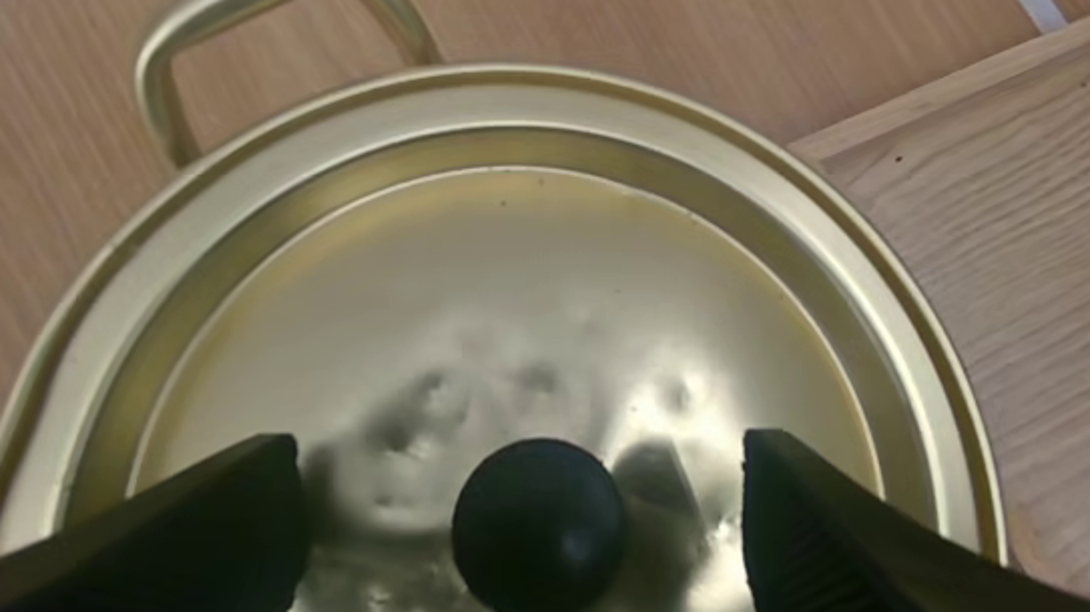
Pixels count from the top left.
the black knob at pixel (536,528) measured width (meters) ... 0.025
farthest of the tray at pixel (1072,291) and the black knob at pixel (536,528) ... tray
